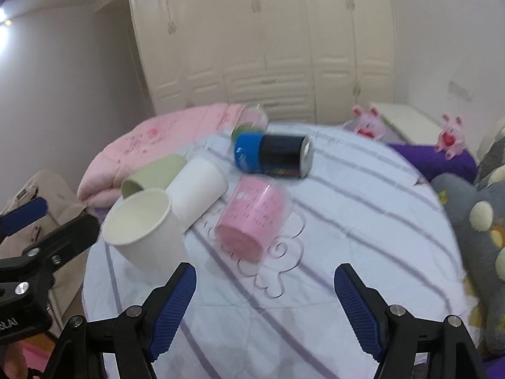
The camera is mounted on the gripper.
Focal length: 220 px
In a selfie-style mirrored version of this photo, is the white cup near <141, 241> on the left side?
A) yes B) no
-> B
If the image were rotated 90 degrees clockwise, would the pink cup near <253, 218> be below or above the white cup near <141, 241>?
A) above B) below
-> B
